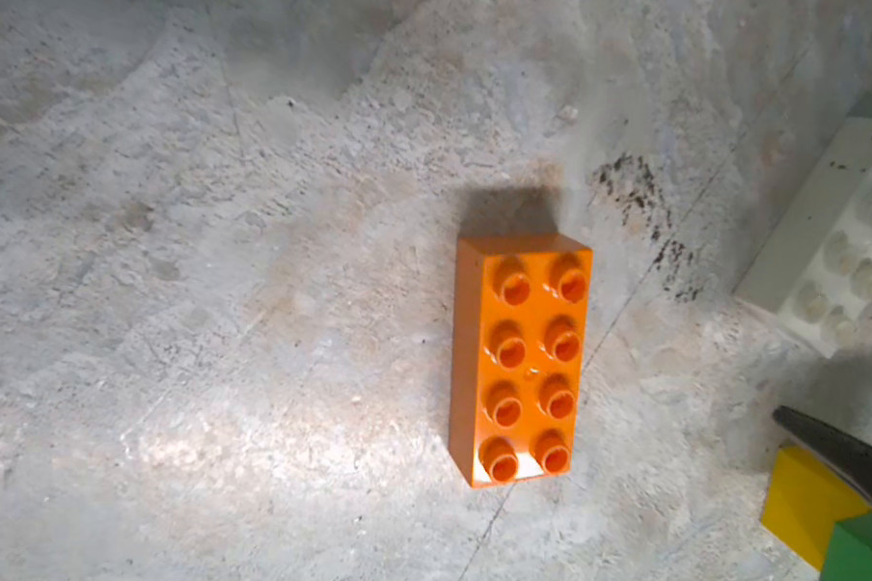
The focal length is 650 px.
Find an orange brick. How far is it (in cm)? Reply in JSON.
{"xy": [523, 279], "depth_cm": 16.4}
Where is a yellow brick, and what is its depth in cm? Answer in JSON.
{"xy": [812, 500], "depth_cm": 23.1}
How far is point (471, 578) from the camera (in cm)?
21.8
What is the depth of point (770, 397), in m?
0.238
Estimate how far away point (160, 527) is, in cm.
17.7
